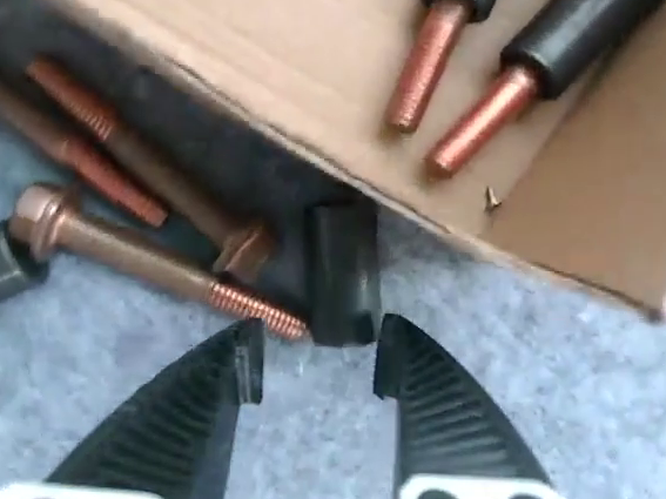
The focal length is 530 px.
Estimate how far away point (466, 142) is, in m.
0.127
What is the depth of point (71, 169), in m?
0.137
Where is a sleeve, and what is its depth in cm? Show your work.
Pixel: (343, 275)
Edge pixels: (340, 202), (345, 344)
Span in pixels = √((345 − 340)² + (344 − 202)²) = 142 px
Actual span ≈ 3.4 cm
Depth = focal length × actual span / span in pixels = 530 × 3.4 / 142 = 12.7 cm
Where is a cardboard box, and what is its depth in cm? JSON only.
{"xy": [208, 33], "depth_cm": 13.3}
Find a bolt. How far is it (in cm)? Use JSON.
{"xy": [136, 251], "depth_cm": 13.0}
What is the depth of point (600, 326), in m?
0.143
